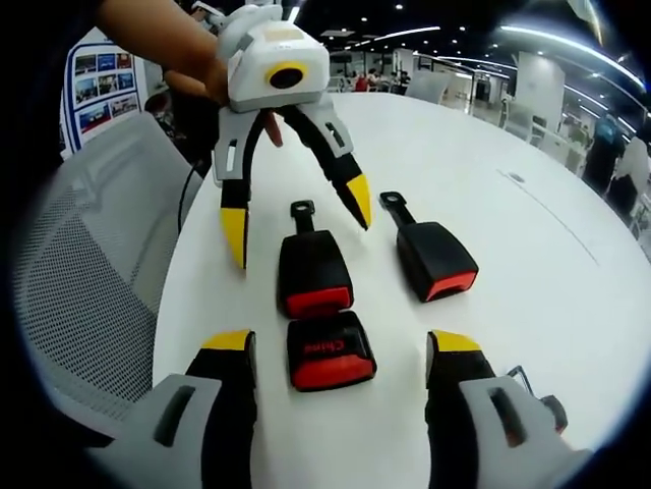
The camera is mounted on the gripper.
Give me the range from the camera to the spot at pixel <422, 66>.
around 3.961 meters
Range to the spot at pixel <395, 141>?
around 0.437 meters
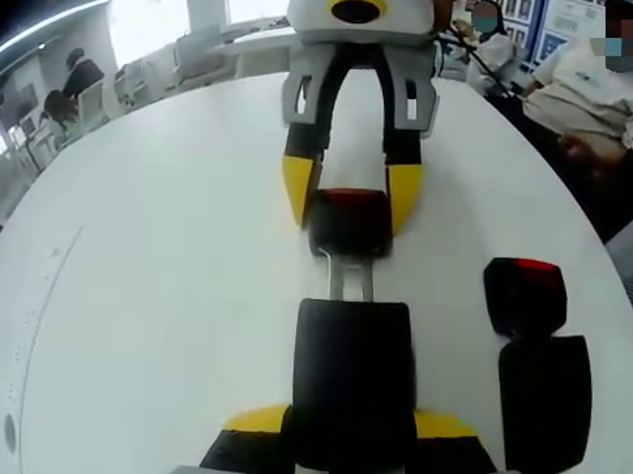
Give me the range from the camera to the spot at pixel <169, 112>.
around 0.440 meters
Range to the spot at pixel <189, 73>?
around 2.602 meters
